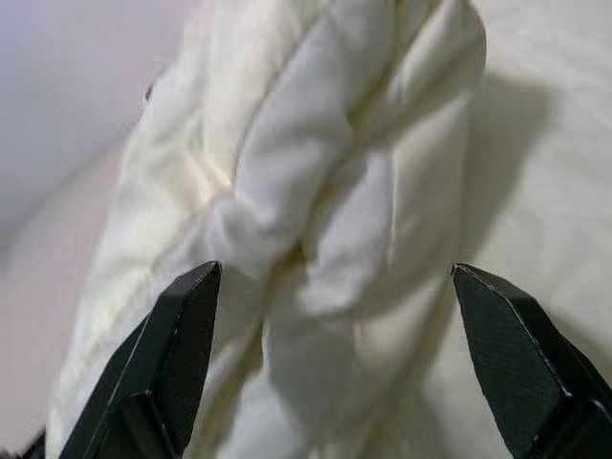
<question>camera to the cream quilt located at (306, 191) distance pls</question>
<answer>106 mm</answer>
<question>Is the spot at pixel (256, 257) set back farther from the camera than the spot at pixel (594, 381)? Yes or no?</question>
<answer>Yes</answer>
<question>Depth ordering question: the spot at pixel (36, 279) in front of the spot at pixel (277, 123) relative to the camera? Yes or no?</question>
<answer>No</answer>
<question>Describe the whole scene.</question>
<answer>A soft, off-white cloth lies in a crumpled heap with deep folds, filling much of the view. Two dark gripper fingers come in from the lower left and lower right. The surface around it is pale, and shadows fall to the right of the heap.</answer>
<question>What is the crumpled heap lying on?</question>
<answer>The crumpled heap is lying on a pale, off-white surface that looks like fabric.</answer>
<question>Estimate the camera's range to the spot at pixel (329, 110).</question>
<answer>104 mm</answer>
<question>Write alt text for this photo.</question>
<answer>Two dark gripper fingers reach toward a bunched-up piece of cream fabric on a pale surface.</answer>
